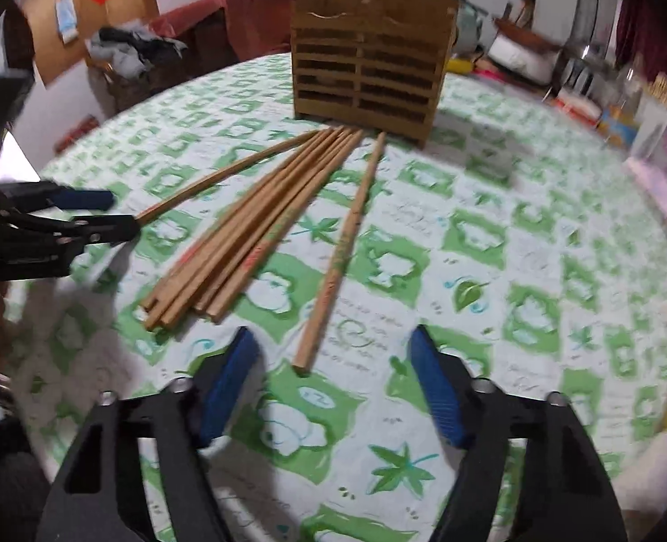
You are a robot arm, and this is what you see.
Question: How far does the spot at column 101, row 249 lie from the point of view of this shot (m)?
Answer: Maybe 0.146 meters.

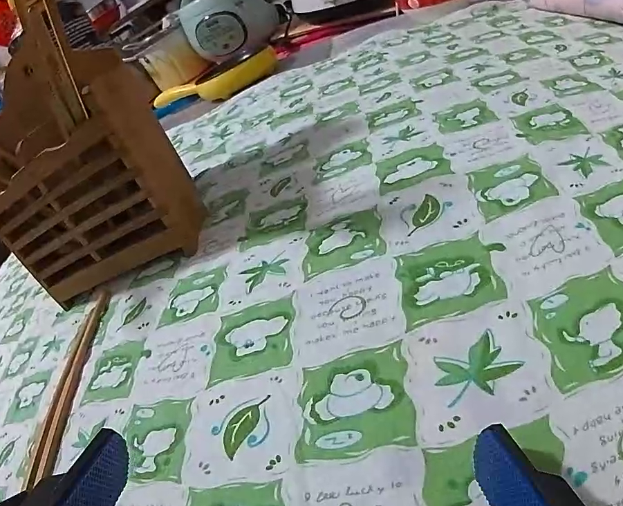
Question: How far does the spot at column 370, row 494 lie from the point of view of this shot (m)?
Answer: Maybe 0.115 meters.

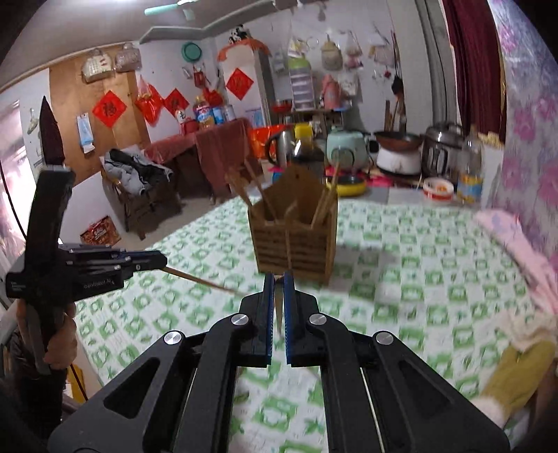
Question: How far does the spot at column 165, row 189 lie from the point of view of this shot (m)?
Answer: Maybe 2.196 meters.

